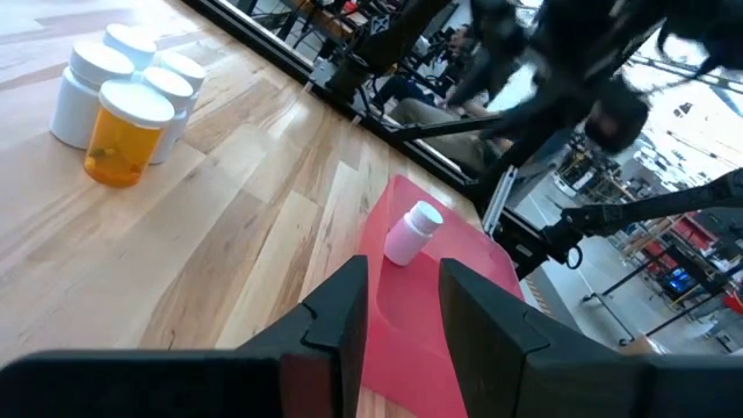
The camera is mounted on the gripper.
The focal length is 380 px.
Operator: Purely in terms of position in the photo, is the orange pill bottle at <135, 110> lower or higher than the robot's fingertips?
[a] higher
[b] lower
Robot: [a] higher
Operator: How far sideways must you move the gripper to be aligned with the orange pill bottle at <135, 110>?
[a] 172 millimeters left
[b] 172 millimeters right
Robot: [a] 172 millimeters left
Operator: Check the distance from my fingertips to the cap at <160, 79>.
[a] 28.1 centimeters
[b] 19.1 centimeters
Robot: [a] 28.1 centimeters
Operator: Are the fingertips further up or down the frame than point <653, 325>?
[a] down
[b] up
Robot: [b] up
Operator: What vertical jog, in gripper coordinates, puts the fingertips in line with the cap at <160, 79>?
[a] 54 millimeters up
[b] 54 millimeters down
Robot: [a] 54 millimeters up
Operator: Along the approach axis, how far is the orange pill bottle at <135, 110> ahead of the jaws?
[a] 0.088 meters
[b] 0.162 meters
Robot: [b] 0.162 meters
